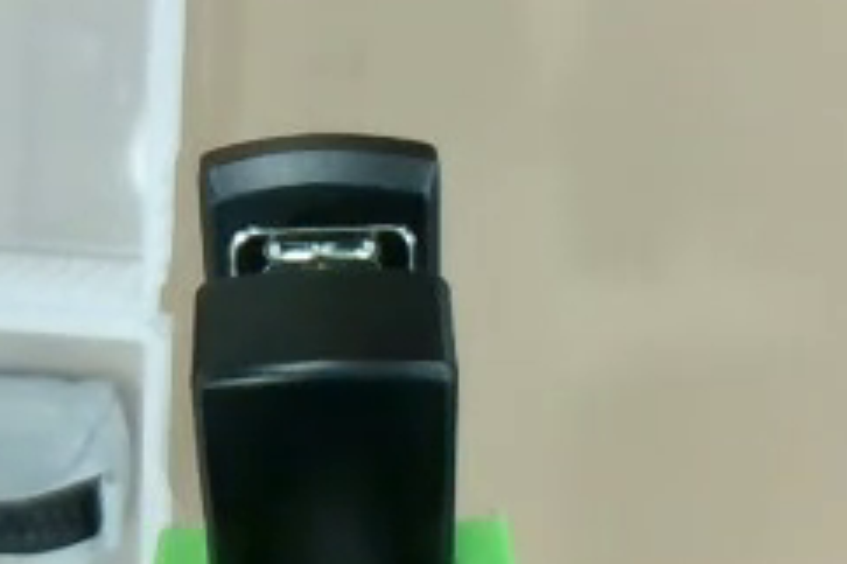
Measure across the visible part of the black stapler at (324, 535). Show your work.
True size: about 2.4 cm
Endpoints: (208, 539), (453, 532)
Size in the image = sqrt((453 - 208)^2 + (539 - 532)^2) = 245 px
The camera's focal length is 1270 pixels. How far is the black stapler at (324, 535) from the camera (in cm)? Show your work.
Distance = focal length * true size / size in the image = 1270 * 2.4 / 245 = 12.4 cm
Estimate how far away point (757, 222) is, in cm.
54.3
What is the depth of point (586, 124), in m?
0.543
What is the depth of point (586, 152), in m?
0.545
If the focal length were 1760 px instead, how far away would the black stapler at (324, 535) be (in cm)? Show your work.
Distance = focal length * true size / size in the image = 1760 * 2.4 / 245 = 17.2 cm
